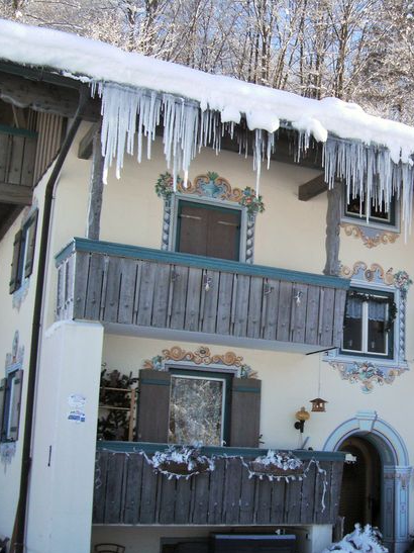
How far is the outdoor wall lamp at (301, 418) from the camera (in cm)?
1355.5
